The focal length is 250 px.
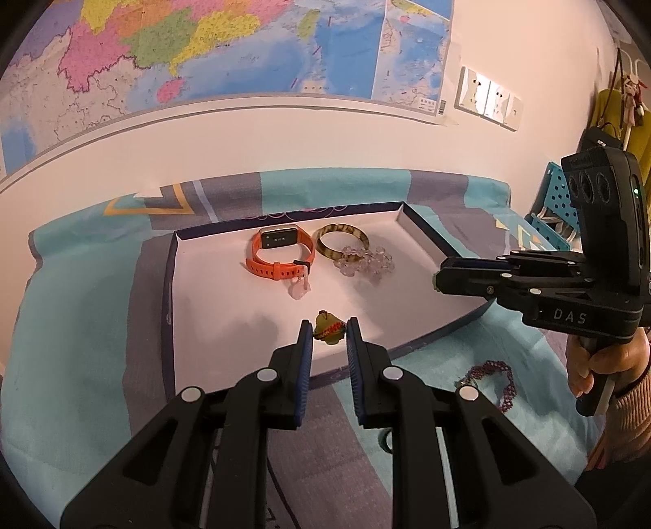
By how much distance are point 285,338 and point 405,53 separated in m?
0.411

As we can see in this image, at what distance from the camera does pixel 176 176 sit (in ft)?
0.926

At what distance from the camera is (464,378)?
0.586 ft

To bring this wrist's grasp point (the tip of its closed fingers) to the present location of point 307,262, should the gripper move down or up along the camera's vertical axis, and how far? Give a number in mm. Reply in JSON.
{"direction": "up", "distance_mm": 35}

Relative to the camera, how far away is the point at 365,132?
34.2cm

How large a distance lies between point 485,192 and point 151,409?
687 millimetres

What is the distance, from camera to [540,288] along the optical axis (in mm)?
99

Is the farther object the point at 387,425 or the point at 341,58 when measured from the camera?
the point at 341,58

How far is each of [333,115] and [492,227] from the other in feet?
1.101

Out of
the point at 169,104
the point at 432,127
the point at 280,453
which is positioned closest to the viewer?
the point at 280,453

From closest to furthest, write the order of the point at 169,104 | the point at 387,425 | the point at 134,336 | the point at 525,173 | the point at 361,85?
the point at 387,425 < the point at 134,336 < the point at 169,104 < the point at 361,85 < the point at 525,173

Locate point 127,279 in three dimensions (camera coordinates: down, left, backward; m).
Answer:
(0.019, 0.220, -0.210)

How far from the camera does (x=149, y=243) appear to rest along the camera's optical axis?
0.833 feet

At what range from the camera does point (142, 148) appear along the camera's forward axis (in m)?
0.235

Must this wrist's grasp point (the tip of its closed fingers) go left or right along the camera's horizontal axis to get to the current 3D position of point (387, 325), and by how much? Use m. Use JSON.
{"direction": "right", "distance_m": 0.054}

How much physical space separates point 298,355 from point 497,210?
54.7 centimetres

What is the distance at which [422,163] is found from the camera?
41.3cm

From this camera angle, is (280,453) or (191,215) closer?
(280,453)

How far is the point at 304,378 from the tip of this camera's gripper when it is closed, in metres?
0.049

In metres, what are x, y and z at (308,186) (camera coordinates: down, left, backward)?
(-0.110, 0.028, -0.348)

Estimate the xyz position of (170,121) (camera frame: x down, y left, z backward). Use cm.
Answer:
(-17.8, 19.8, -23.1)

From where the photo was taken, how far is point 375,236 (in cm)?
30.9

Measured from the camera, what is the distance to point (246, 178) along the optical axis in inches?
12.37

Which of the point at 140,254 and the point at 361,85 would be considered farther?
the point at 361,85

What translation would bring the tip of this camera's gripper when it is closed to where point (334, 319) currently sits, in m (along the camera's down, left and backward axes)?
(-0.005, -0.004, 0.003)

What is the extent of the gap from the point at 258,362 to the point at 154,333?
0.099 meters
